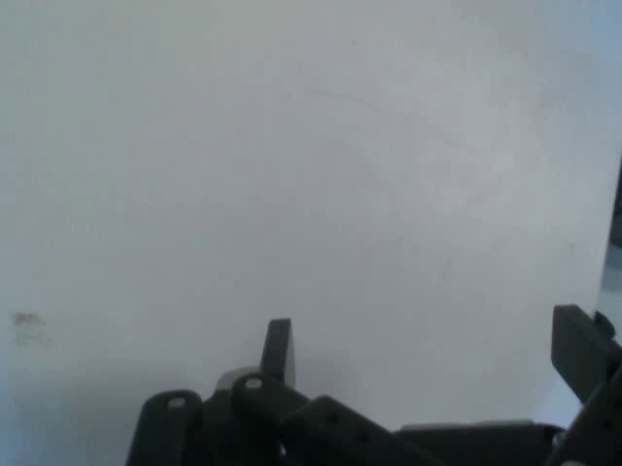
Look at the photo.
Of pixel [451, 439] and pixel [437, 82], the more remote from the camera is pixel [437, 82].
The depth of pixel [93, 313] is 31.1 centimetres.
Taking depth into account, pixel [485, 49] and pixel [551, 370] are 18.9 centimetres apart.
From where the picture was taken, pixel [535, 349] is about 33.9 centimetres away.
The distance separating pixel [93, 313] and pixel [289, 136] is roughly 14.1 centimetres.
